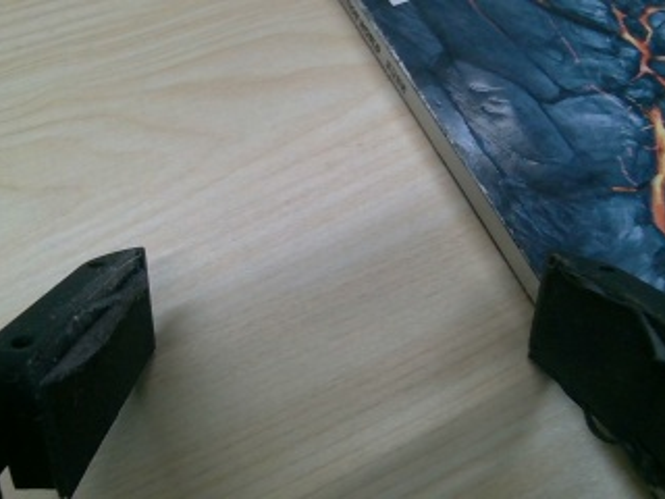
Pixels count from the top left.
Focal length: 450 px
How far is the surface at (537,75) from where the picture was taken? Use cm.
13.1 centimetres.
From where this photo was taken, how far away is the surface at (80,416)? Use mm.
63 millimetres or so.
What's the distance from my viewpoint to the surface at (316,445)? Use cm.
Roughly 9.2 centimetres from the viewpoint.
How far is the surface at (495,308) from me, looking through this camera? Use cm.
Its depth is about 10.7 centimetres.
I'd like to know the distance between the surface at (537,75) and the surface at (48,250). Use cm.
The distance is about 13.9 centimetres.
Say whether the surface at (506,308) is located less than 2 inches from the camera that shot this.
no
